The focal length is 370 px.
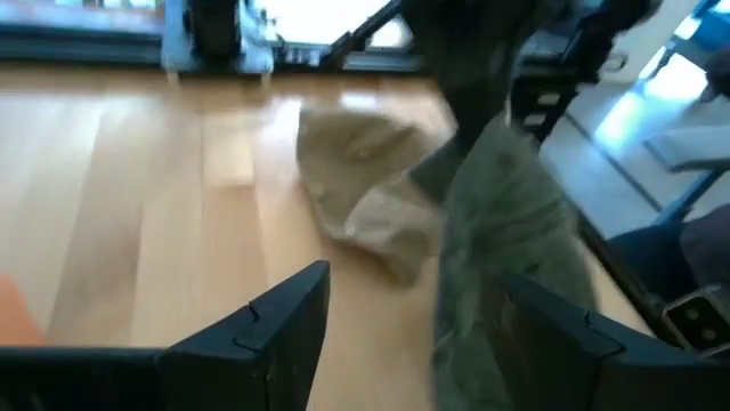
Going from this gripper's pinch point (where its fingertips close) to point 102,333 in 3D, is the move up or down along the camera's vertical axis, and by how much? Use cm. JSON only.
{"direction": "down", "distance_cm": 6.5}

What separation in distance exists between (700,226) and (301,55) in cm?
63.7

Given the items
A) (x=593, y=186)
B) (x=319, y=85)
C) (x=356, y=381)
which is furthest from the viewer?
(x=593, y=186)

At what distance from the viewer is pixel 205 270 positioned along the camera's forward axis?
290mm

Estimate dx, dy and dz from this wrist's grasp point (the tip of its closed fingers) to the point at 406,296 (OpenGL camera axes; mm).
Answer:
(22, -54, -201)

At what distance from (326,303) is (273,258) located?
223 millimetres

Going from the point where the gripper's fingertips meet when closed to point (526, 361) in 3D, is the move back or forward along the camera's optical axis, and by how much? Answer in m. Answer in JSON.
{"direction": "back", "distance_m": 0.032}

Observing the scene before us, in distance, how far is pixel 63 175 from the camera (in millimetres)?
321

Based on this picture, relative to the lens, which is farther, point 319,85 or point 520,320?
point 319,85

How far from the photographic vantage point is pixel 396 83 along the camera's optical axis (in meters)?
0.533

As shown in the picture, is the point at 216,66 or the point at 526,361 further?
the point at 216,66

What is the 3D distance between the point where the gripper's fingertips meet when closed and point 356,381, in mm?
181

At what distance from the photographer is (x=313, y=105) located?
460mm

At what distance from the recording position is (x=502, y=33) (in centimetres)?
17.1

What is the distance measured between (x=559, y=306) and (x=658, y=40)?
295.8cm

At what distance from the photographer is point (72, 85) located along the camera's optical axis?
15.66 inches

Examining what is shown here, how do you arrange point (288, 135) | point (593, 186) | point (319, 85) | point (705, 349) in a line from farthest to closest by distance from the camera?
point (593, 186), point (319, 85), point (288, 135), point (705, 349)

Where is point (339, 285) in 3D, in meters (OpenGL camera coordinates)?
(-0.024, -0.063, -0.305)

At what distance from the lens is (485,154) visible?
16.7cm

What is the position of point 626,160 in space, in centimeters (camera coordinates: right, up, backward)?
(133.4, 25.3, -188.9)

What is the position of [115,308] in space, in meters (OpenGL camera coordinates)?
(-0.178, -0.070, -0.258)

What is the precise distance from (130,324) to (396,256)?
7.86 inches

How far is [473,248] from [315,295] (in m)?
0.097

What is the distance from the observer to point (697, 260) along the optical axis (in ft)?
1.742

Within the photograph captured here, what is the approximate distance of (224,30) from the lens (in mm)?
426

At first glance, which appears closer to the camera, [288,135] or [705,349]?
[705,349]

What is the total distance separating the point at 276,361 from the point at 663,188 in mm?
2243
